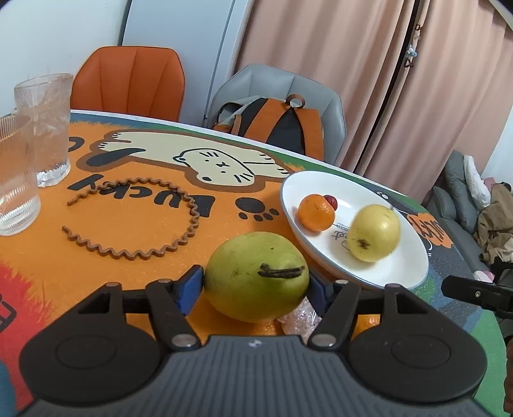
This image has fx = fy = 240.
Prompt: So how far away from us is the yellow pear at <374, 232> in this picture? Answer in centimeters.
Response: I'd say 21.5 cm.

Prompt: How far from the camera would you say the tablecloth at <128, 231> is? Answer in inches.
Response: The tablecloth at <128, 231> sits about 7.9 in away.

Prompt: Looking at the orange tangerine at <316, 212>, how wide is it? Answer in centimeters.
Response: About 4.3 cm, judging by the image.

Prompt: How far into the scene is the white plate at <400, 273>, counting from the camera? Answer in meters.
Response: Estimated at 0.234 m.

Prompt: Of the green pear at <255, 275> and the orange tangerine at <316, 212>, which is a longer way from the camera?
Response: The orange tangerine is further away.

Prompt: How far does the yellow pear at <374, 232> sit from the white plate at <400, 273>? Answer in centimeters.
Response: Around 7.5 cm, point to point.

